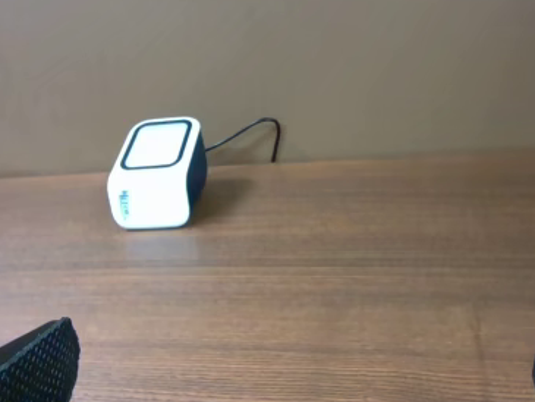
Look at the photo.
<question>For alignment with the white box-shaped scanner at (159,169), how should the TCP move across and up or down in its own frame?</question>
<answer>Left by 0.159m, then down by 0.138m.</answer>
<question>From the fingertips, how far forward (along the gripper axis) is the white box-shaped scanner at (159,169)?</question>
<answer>0.386m.</answer>
